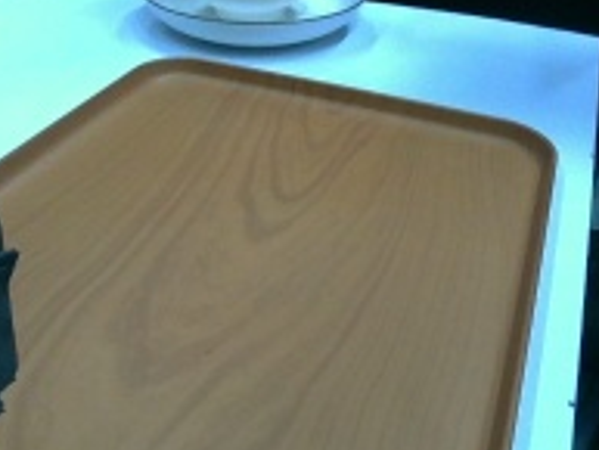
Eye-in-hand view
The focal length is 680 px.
Work out how far the surface at (532, 398) is from the camera's viewpoint.
[a] 0.503 metres
[b] 1.005 metres
[c] 0.251 metres
[d] 2.009 metres
[c]
Work out how far the surface at (594, 103) is from the camera's viewpoint.
[a] 0.223 metres
[b] 0.455 metres
[b]
Work out how far the surface at (169, 311) is from the camera's viewpoint.
[a] 0.128 metres
[b] 0.597 metres
[c] 0.276 metres
[c]
Work out how far the surface at (181, 76) is from the camera's viewpoint.
[a] 0.460 metres
[b] 1.023 metres
[c] 1.526 metres
[d] 0.686 metres
[a]
Work out how far the surface at (271, 408) is from the camera's viewpoint.
[a] 0.240 metres
[b] 0.118 metres
[a]
Work out how far the surface at (82, 63) is from the camera's viewpoint.
[a] 0.207 metres
[b] 0.315 metres
[c] 0.479 metres
[d] 0.728 metres
[c]
Say the depth of the surface at (327, 159).
[a] 0.191 metres
[b] 0.380 metres
[b]
